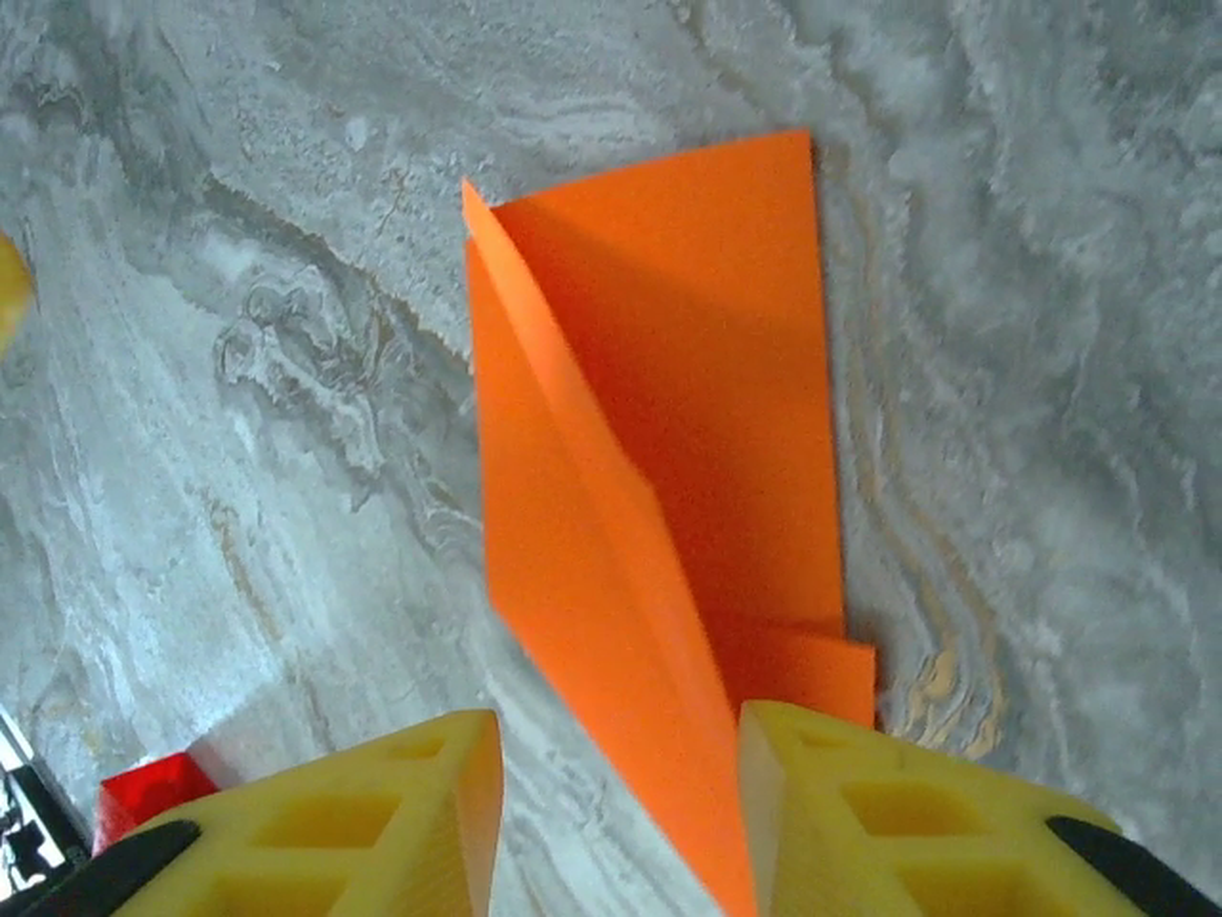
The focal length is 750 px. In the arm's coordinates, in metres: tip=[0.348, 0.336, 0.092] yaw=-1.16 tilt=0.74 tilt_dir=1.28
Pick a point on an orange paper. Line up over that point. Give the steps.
Orange paper: pixel (663, 535)
Spot straight below the gripper: (817, 632)
Gap right in the picture ≈ -0.031 m
Gap up in the picture ≈ 0.020 m
Picture right, in the arm's axes = (cos(yaw), sin(yaw)) = (cos(-1.16), sin(-1.16)) = (0.399, -0.917)
Picture up, in the arm's axes = (-sin(yaw), cos(yaw)) = (0.917, 0.399)
Move = gap right · picture right + gap up · picture up = -0.031 · (0.399, -0.917) + 0.020 · (0.917, 0.399) = (0.006, 0.036) m
New position = tip + move = (0.348, 0.336) + (0.006, 0.036) = (0.354, 0.372) m
Length of the move = √(0.006² + 0.036²) = 0.036 m
Lined up before the move (within 0.02 m)? 0.036 ≥ 0.02, so no
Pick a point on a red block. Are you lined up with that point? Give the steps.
Red block: pixel (134, 797)
Spot straight below the gripper: (817, 632)
Gap right in the picture ≈ -0.267 m
Gap up in the picture ≈ -0.091 m
Picture right, in the arm's axes = (cos(yaw), sin(yaw)) = (cos(-1.16), sin(-1.16)) = (0.399, -0.917)
Picture up, in the arm's axes = (-sin(yaw), cos(yaw)) = (0.917, 0.399)
Move = gap right · picture right + gap up · picture up = -0.267 · (0.399, -0.917) + (-0.091) · (0.917, 0.399) = (-0.190, 0.209) m
New position = tip + move = (0.348, 0.336) + (-0.190, 0.209) = (0.158, 0.545) m
Length of the move = √((-0.190)² + 0.209²) = 0.282 m
Lined up (within 0.02 m)? 0.282 ≥ 0.02, so no
